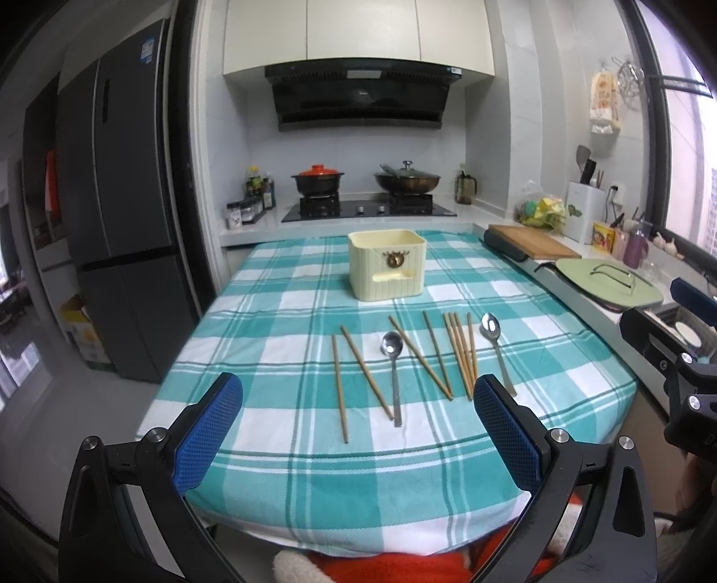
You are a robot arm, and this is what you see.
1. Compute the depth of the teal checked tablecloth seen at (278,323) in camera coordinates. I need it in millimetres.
528 millimetres
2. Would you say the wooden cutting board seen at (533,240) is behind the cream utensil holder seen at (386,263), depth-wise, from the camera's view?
Yes
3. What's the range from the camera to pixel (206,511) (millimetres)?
197 millimetres
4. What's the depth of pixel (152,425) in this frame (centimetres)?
28.8 centimetres
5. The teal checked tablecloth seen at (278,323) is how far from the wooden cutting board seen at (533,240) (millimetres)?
786 millimetres
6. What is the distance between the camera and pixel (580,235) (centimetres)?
81.0 centimetres
